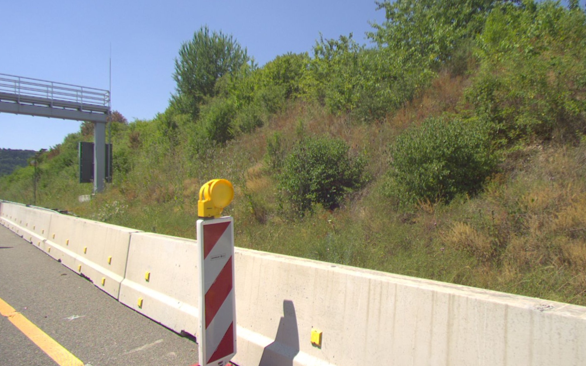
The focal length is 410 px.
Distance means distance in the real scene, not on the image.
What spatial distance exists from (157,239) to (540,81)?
32.9 feet

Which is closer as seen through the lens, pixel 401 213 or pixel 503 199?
pixel 503 199

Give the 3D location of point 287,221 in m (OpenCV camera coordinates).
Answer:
(-0.12, 0.94, 10.47)

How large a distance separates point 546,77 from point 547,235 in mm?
4141

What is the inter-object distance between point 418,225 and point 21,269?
7537 mm

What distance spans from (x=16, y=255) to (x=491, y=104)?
11.2 metres

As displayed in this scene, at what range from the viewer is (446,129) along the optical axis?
29.0 feet

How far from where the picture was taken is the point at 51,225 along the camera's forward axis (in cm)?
997

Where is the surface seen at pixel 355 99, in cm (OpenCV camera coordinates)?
(230, -299, 1488)

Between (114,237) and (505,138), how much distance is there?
8.32m

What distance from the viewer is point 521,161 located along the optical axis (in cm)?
830

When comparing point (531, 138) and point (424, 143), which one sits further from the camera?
point (531, 138)

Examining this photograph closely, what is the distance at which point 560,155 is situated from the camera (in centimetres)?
787

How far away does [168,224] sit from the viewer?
12.6 meters

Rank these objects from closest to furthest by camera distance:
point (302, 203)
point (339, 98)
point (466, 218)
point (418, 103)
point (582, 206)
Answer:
point (582, 206), point (466, 218), point (302, 203), point (418, 103), point (339, 98)

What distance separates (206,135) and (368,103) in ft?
30.1

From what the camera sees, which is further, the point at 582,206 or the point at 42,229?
the point at 42,229

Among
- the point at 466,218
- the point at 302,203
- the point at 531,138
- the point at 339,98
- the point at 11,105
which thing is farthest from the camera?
the point at 11,105

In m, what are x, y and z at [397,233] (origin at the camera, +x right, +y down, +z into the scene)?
(1.86, 0.88, 7.15)

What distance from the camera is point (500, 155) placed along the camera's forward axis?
7891mm

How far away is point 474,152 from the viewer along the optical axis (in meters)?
7.94

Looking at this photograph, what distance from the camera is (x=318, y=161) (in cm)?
1060

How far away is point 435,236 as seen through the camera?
706 cm
